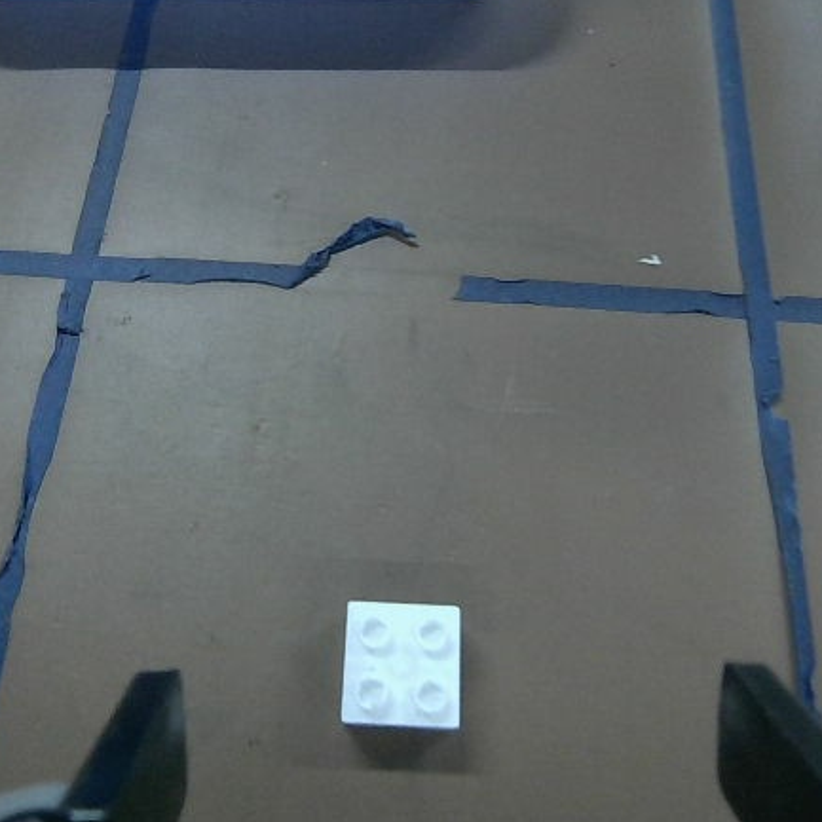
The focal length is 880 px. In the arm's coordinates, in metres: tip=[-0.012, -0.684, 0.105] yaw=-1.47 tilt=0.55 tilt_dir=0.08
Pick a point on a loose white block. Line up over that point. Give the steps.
Loose white block: pixel (403, 663)
Spot straight below the gripper: (429, 727)
Offset right in the image: about -0.007 m
Offset up in the image: about 0.017 m
Image right, in the arm's axes = (cos(yaw), sin(yaw)) = (cos(-1.47), sin(-1.47)) = (0.101, -0.995)
Image up, in the arm's axes = (-sin(yaw), cos(yaw)) = (0.995, 0.101)
Move = offset right * image right + offset up * image up = -0.007 * (0.101, -0.995) + 0.017 * (0.995, 0.101) = (0.016, 0.009) m
Goal = tip + move = (-0.012, -0.684) + (0.016, 0.009) = (0.004, -0.675) m
Distance to move = sqrt(0.016^2 + 0.009^2) = 0.018 m
Lined up already (within 0.02 m)? 0.018 < 0.02, so yes
